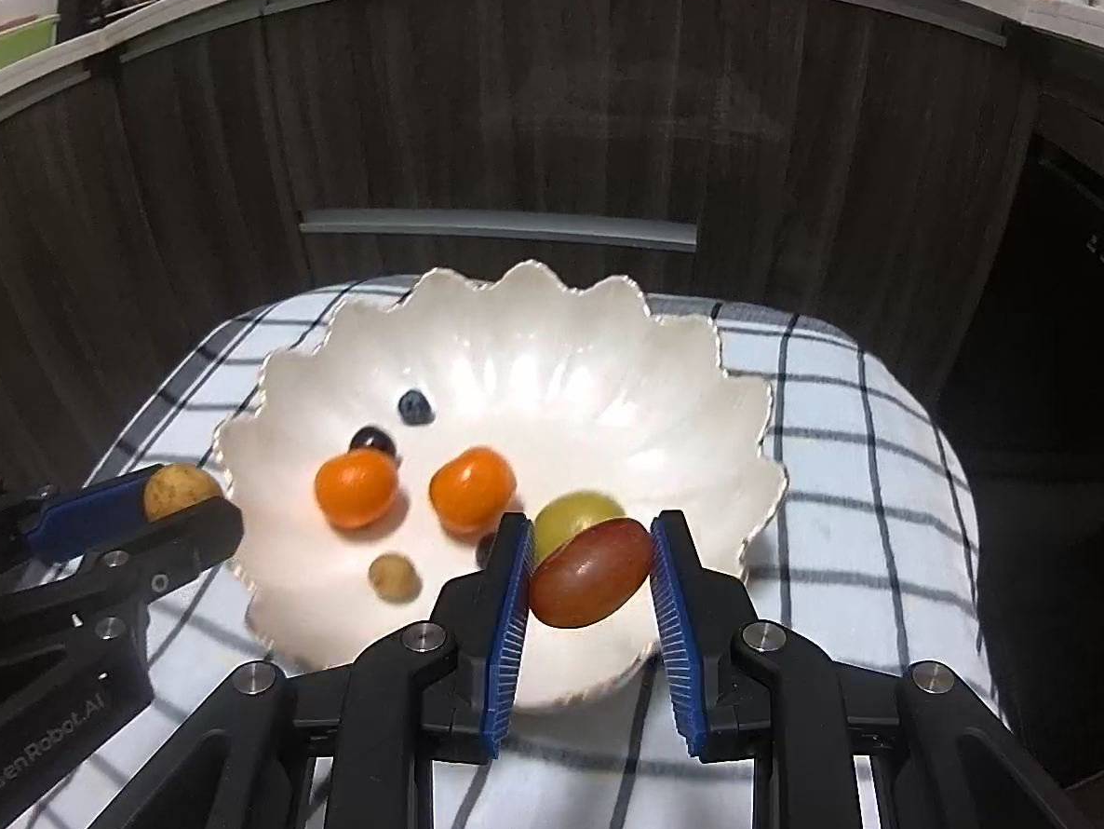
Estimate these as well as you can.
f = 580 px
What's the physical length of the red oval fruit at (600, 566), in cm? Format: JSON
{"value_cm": 2.8}

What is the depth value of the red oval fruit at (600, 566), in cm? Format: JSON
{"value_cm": 10.9}

